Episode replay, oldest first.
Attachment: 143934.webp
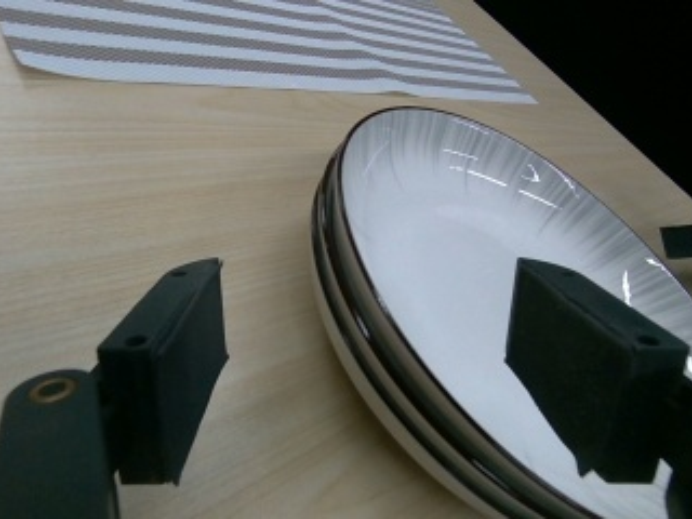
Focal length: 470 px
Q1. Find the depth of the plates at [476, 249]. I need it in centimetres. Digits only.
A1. 24.0

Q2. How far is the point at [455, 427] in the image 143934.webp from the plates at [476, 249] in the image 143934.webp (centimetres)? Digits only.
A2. 13.9

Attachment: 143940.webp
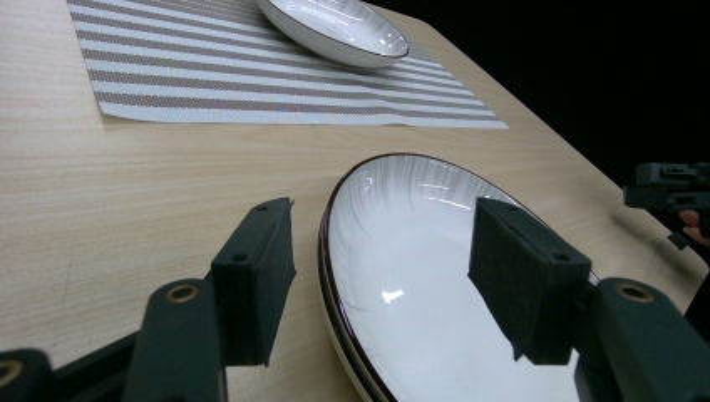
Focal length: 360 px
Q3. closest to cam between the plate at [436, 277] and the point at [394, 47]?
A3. plate at [436, 277]

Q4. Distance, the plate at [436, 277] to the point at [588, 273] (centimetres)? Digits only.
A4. 14.6

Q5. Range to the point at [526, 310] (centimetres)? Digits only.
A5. 7.7

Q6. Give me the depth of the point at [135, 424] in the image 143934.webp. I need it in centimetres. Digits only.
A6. 6.7

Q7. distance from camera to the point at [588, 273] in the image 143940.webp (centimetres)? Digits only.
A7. 7.0

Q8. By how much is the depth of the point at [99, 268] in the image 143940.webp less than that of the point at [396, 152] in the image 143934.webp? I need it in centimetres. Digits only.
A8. 7.4

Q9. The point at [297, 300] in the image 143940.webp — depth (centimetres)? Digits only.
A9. 16.8

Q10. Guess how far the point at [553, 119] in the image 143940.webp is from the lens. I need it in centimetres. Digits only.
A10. 73.9

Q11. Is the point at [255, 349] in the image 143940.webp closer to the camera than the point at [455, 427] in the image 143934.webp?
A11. Yes

